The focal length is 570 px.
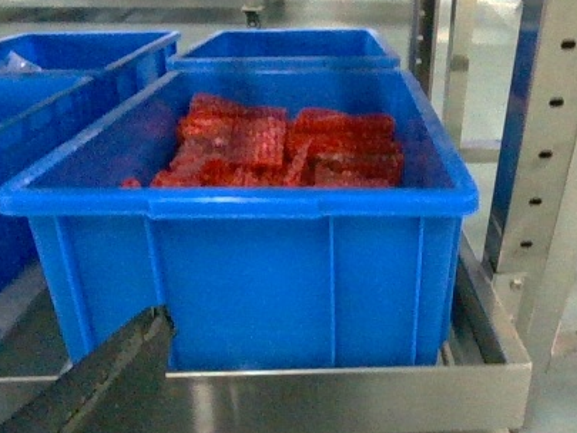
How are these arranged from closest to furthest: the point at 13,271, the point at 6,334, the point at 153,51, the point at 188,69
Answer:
1. the point at 6,334
2. the point at 13,271
3. the point at 188,69
4. the point at 153,51

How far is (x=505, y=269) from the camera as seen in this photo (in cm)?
55.0

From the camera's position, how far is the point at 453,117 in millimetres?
1078

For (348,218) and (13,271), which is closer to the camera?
(348,218)

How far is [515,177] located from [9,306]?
47.5cm

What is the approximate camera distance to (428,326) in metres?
0.451

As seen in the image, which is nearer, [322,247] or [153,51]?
[322,247]

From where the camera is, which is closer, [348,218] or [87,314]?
[348,218]

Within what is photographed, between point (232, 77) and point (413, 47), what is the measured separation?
0.420 m

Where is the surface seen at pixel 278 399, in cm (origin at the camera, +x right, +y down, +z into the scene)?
(-0.7, 14.4, 46.0)

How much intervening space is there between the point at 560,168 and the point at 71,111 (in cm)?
59.8

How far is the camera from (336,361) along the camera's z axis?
0.469 meters

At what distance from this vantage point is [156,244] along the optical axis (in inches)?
16.77

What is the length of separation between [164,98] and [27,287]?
29.6 cm

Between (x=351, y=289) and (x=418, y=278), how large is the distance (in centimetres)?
5.1

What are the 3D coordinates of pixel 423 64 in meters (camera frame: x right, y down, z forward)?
(0.261, -0.294, 1.080)

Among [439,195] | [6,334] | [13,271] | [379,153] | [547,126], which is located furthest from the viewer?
[379,153]

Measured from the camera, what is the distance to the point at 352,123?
747mm

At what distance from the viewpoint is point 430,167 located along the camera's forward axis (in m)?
0.519

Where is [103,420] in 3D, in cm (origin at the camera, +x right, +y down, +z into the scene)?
(-2.4, 2.7, 8.0)

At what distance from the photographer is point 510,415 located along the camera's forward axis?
46.5cm

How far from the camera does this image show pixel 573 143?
47.0cm

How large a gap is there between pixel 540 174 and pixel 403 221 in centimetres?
17.0
